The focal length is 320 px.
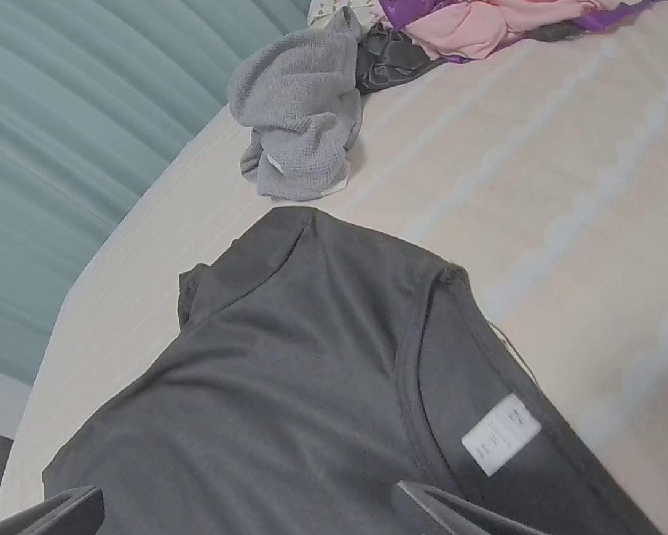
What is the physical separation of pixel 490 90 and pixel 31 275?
2044 millimetres

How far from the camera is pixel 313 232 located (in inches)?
10.54

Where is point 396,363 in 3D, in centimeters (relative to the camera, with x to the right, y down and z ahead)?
(3.5, 5.0, 17.2)

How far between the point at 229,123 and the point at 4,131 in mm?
1174

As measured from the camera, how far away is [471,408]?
0.140 m

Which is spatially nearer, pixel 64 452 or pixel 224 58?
pixel 64 452

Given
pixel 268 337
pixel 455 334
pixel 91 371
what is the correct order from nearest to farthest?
pixel 455 334 → pixel 268 337 → pixel 91 371

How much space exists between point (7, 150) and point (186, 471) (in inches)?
66.90

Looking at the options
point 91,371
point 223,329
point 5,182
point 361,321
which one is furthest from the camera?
point 5,182

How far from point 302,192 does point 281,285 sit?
0.111 m

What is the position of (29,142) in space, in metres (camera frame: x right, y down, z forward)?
(-1.288, -0.655, 0.991)

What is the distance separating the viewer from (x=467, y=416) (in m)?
0.139

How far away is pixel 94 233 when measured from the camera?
1.328 m

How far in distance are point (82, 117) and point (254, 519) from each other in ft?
5.283

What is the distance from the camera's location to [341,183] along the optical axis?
307 millimetres

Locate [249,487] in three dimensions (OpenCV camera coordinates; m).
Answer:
(-0.046, 0.133, 0.160)

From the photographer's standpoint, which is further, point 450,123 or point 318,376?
point 450,123

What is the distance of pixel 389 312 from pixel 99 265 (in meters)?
1.085

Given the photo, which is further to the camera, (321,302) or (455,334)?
(321,302)

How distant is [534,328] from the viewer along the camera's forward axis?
0.151 m

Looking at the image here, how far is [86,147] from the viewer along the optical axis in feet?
3.731

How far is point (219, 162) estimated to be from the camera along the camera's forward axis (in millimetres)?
618

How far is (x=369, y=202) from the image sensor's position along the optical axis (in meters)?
0.274
